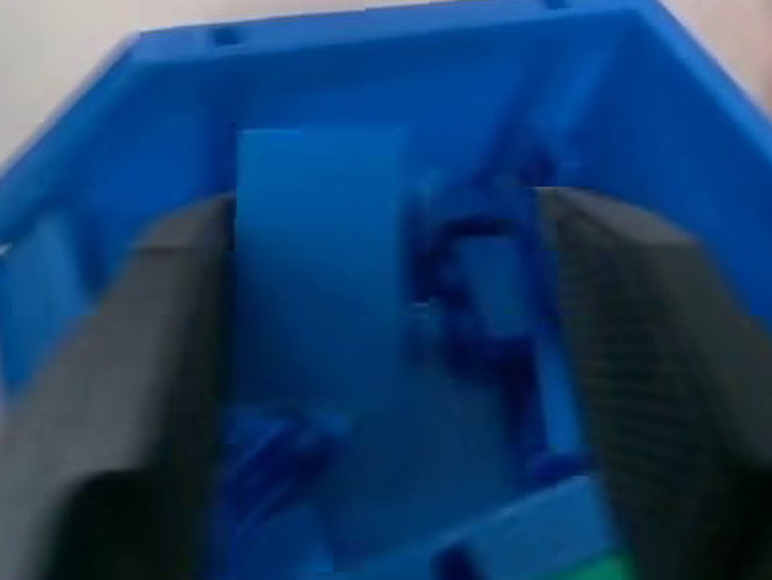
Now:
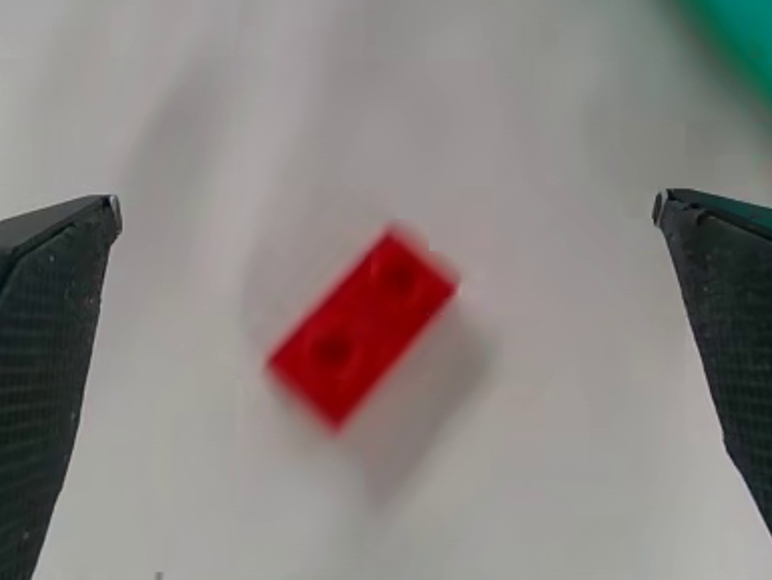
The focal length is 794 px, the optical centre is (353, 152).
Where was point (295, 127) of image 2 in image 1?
out of view
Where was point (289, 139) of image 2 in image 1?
out of view
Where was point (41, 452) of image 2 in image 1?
on the gripper
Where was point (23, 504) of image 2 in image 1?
on the gripper
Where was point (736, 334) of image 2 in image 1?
on the gripper
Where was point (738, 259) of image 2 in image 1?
on the gripper
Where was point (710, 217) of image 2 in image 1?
on the gripper
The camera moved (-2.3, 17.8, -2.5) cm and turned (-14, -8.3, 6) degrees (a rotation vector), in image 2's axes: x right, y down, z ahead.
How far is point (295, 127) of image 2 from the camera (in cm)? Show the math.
In image 1: out of view, so can't triangulate
Depth ≈ 15.8 cm
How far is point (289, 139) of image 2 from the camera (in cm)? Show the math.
In image 1: out of view, so can't triangulate
Depth ≈ 15.7 cm
